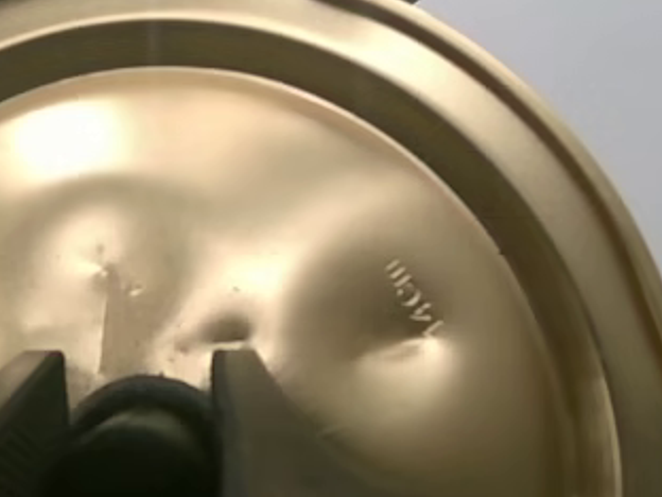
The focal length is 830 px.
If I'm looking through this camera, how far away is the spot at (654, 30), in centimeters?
33.9
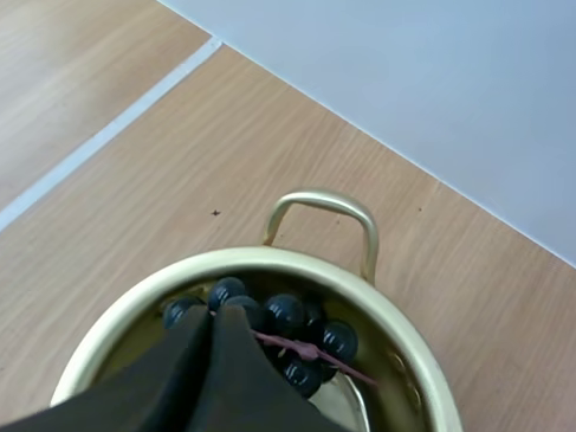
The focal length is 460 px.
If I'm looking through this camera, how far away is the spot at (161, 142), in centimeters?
32.4
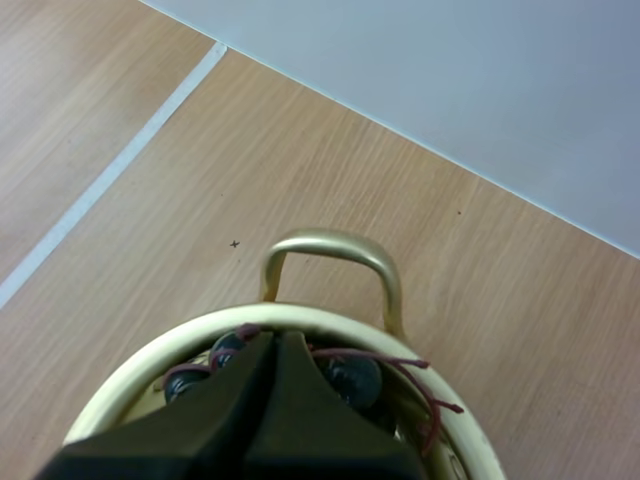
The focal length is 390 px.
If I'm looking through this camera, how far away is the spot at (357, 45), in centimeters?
26.3
